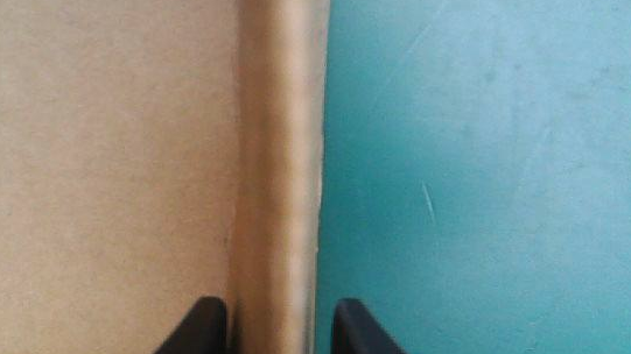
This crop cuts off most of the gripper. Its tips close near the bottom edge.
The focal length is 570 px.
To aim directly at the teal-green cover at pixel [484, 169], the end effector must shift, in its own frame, up.
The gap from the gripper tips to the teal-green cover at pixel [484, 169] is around 0.076 m.
